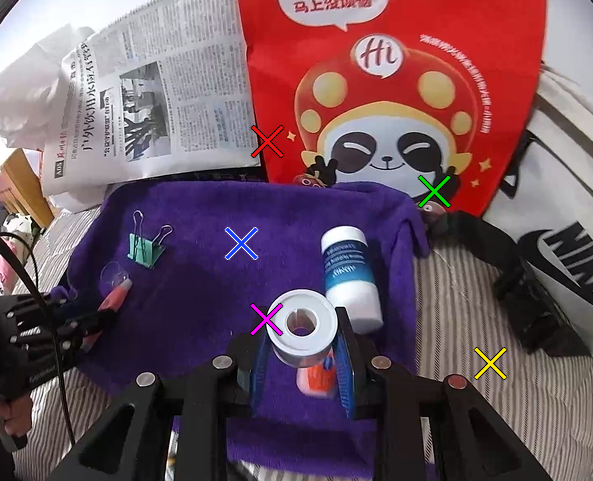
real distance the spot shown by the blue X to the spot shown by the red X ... 10 cm
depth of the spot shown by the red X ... 22 cm
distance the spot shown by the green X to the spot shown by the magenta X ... 19 cm
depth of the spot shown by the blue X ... 23 cm
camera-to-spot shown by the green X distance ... 20 cm
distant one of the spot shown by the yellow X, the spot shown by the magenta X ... The spot shown by the yellow X
